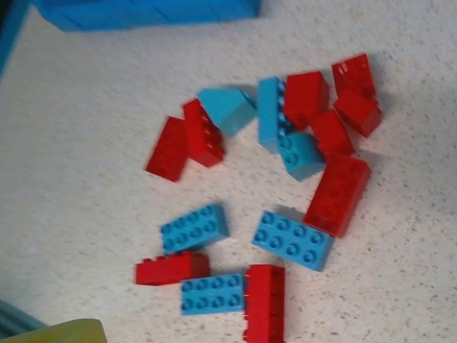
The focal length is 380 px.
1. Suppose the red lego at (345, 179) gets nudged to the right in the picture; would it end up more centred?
no
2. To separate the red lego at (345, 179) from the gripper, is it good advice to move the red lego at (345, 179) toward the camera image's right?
yes
